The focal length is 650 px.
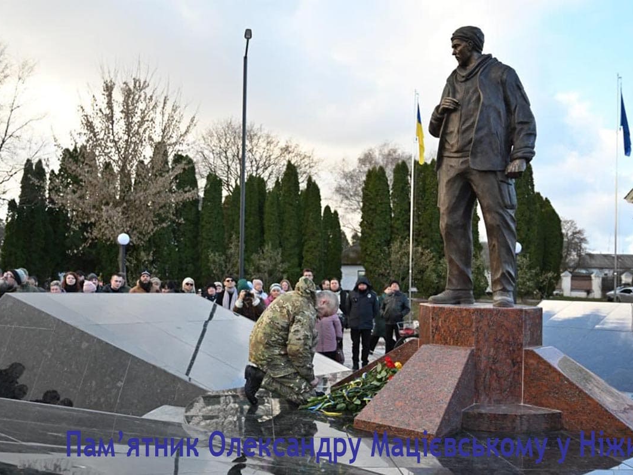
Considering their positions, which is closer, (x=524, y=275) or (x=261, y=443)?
(x=261, y=443)

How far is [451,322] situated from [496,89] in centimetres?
216

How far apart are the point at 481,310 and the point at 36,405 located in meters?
4.45

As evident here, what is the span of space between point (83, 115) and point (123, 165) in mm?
2617

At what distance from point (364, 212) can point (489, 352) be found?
3216 centimetres

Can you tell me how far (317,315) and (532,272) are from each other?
3026 cm

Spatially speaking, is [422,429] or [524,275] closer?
[422,429]

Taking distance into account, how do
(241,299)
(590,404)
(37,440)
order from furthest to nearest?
1. (241,299)
2. (590,404)
3. (37,440)

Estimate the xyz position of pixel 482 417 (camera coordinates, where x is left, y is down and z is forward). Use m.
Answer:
(-1.32, 1.43, 5.13)

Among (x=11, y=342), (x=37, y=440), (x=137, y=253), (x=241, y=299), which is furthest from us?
(x=137, y=253)

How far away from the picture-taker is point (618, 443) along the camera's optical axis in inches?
191

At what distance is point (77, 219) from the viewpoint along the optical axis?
2489 centimetres

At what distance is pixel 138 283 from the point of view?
37.7 ft

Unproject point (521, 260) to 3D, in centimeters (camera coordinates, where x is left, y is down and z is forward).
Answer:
(-1108, 126, 3501)

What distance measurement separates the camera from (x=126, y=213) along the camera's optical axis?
2415 cm

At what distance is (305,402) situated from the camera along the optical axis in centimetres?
585

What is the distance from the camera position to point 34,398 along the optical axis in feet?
23.6

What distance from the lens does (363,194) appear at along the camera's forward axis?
1484 inches

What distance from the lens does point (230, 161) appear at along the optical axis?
43.6 meters

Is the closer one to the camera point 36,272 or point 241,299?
point 241,299

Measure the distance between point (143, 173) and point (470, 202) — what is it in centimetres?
1984

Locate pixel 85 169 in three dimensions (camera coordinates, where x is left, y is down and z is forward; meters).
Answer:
(8.56, -2.52, 24.10)

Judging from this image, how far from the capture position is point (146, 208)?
24159 millimetres
